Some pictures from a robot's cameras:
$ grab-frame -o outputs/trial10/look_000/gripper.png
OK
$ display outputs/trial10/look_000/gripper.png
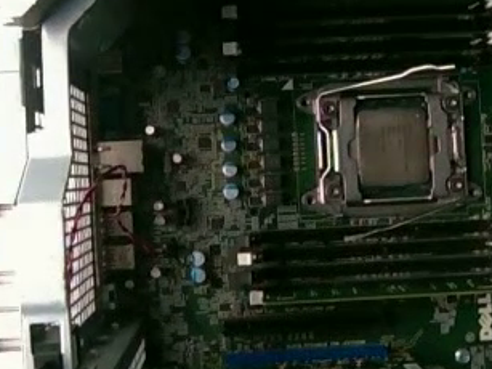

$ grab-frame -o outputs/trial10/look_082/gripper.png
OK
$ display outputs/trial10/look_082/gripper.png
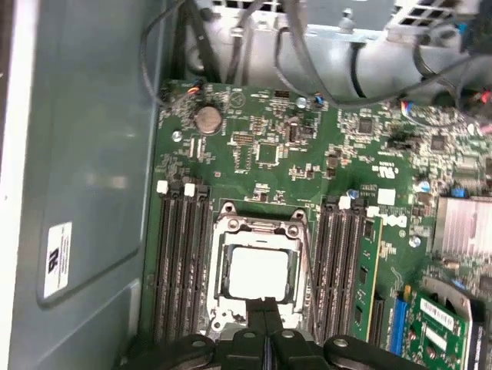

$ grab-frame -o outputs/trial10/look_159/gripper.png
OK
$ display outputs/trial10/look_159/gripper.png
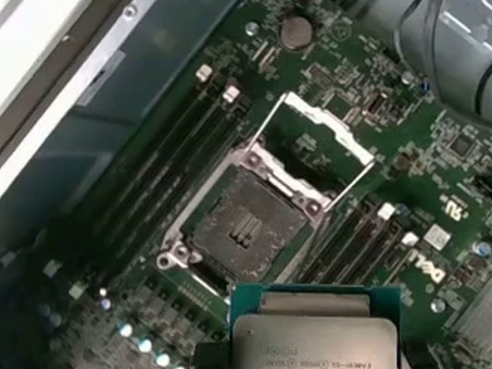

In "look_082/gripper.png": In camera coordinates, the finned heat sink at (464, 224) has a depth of 22.8 centimetres.
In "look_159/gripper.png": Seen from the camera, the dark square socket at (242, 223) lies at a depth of 36.7 centimetres.
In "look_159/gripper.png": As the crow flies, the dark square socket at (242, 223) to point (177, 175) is 4.9 centimetres.
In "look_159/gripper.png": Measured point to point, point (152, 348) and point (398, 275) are 15.7 centimetres apart.
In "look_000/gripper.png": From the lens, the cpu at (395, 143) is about 35.6 centimetres away.
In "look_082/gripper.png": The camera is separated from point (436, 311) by 19.5 centimetres.
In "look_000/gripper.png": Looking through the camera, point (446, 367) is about 36.7 centimetres away.
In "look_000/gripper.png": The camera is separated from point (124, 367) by 28.1 centimetres.
